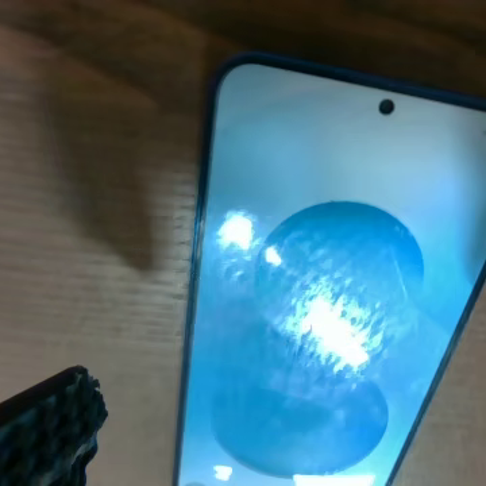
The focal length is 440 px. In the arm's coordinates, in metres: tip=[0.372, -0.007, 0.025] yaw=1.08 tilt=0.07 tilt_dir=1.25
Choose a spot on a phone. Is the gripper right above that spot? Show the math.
Phone: pixel (366, 174)
Spot straight below the gripper: (295, 324)
Offset right in the image: about 0.017 m
Offset up in the image: about 0.042 m
Image right, in the arm's axes = (cos(yaw), sin(yaw)) = (cos(1.08), sin(1.08)) = (0.471, 0.882)
Image up, in the arm's axes = (-sin(yaw), cos(yaw)) = (-0.882, 0.471)
Move = offset right * image right + offset up * image up = 0.017 * (0.471, 0.882) + 0.042 * (-0.882, 0.471) = (-0.029, 0.035) m
Target = tip + move = (0.372, -0.007) + (-0.029, 0.035) = (0.343, 0.028) m
Distance to move = sqrt((-0.029)^2 + 0.035^2) = 0.045 m
Lined up (within 0.02 m)? 0.045 >= 0.02, so no
